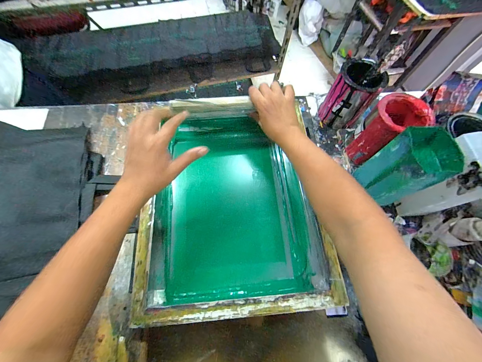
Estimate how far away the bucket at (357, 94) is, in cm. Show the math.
Opposite edges: (376, 61), (321, 124)
Physical size: about 21.3 cm
Size in the image = sqrt((376 - 321)^2 + (124 - 61)^2) = 84 px
Focal length: about 200 px
Depth = focal length * physical size / size in the image = 200 * 21.3 / 84 = 50.7 cm
